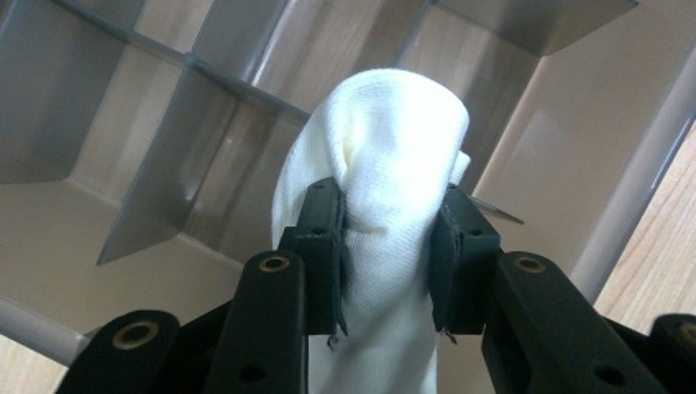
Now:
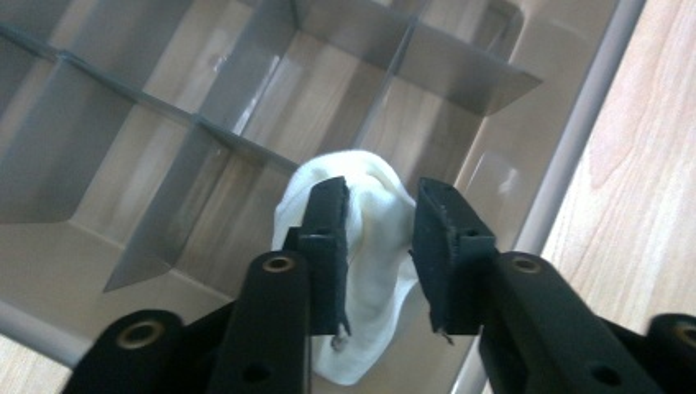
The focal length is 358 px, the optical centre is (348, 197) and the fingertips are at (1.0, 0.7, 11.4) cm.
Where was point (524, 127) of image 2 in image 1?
[601, 69]
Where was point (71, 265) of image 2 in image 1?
[63, 232]
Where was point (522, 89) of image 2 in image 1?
[604, 16]
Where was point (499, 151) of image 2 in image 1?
[562, 101]
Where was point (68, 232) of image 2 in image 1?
[64, 192]
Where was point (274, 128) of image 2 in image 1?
[287, 73]
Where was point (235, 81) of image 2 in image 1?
[237, 13]
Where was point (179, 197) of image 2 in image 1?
[180, 154]
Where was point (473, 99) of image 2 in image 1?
[530, 33]
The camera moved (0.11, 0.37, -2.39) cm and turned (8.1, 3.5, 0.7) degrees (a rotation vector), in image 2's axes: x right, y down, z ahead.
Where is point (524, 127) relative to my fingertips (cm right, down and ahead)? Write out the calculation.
Match in image 1: (601, 69)
Lens distortion: small
Corrected for the turn = (601, 69) rotated by (-8.1, -3.5, -0.7) degrees = (560, 125)
Shift in x = 560 - 524 = 36 px
Pixels from centre = 560 - 348 = 212 px
Depth = (focal length · move right - pixels from centre · move ahead) / shift = (358 · 0.11 - 212 · (-2.39)) / 36 = (39.38 - (-506.68)) / 36 = 546.06 / 36 = 15.2 cm
Right of the camera = (x - centre x) · depth / focal length = (524 - 348) · 15.2 / 358 = 7.5 cm
Down from the camera = (y - centre y) · depth / focal length = (127 - 197) · 15.2 / 358 = -3.0 cm
Offset = (right, down, depth) - fingertips = (7.5, -3.0, 15.2) - (1.0, 0.7, 11.4) = (6.5, -3.7, 3.8) cm
If I closed now, would that point be between the fingertips? no
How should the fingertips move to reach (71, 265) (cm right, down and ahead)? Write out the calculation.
Match in image 1: (63, 232)
Lens distortion: small
Corrected for the turn = (63, 232) rotated by (-8.1, -3.5, -0.7) degrees = (18, 291)
Shift in x = 18 - 71 = -53 px
Pixels from centre = 18 - 348 = -330 px
Depth = (focal length · move right - pixels from centre · move ahead) / shift = (358 · 0.11 - (-330) · (-2.39)) / (-53) = (39.38 - 788.7) / (-53) = -749.32 / (-53) = 14.1 cm
Right of the camera = (x - centre x) · depth / focal length = (71 - 348) · 14.1 / 358 = -10.9 cm
Down from the camera = (y - centre y) · depth / focal length = (265 - 197) · 14.1 / 358 = 2.7 cm
Offset = (right, down, depth) - fingertips = (-10.9, 2.7, 14.1) - (1.0, 0.7, 11.4) = (-11.9, 2.0, 2.7) cm
If I closed now, would that point be between the fingertips? no
